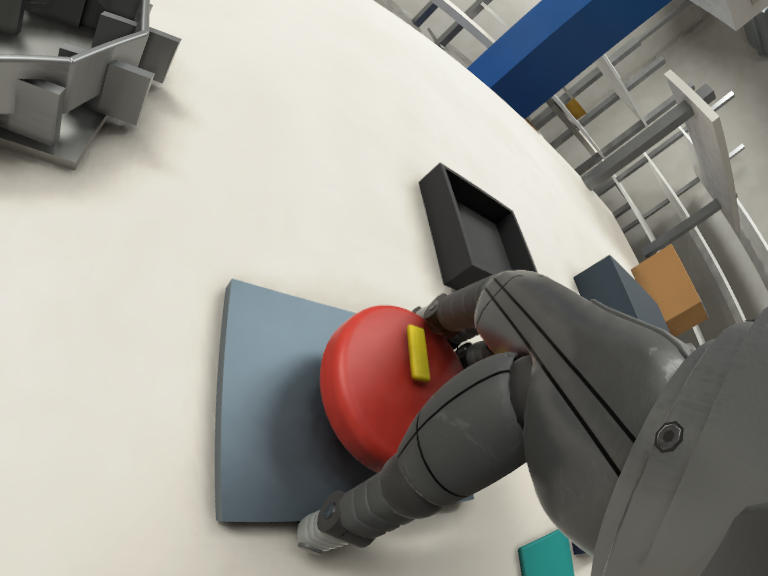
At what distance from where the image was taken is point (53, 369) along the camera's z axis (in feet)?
0.297

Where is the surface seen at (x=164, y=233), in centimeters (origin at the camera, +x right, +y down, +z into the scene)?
(-9.1, -2.3, 14.2)

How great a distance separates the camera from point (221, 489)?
0.103m

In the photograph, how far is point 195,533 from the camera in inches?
3.77

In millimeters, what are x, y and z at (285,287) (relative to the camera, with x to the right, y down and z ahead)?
(-44, 0, 171)

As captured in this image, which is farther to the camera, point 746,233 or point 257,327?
point 746,233

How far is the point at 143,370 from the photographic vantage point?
0.112 metres

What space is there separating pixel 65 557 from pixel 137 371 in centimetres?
6.8

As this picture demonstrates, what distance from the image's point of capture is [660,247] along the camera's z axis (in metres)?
1.451

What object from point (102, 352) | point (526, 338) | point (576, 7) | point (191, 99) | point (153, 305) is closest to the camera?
point (526, 338)

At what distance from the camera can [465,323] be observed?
0.443 feet

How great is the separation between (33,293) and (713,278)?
15.164 ft

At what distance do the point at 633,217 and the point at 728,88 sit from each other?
2262 millimetres

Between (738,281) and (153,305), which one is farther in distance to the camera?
(738,281)

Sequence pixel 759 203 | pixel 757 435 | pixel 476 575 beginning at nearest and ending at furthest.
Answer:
pixel 757 435 → pixel 476 575 → pixel 759 203

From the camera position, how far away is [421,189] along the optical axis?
0.987 feet

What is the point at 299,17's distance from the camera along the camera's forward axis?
0.351 metres

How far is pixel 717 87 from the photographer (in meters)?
3.117

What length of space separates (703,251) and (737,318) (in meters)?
0.701

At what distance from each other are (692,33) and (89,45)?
21.394 feet

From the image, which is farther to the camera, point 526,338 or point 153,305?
point 153,305

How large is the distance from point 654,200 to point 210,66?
4953mm

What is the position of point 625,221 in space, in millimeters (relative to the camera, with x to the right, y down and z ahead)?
(2935, -808, 4048)
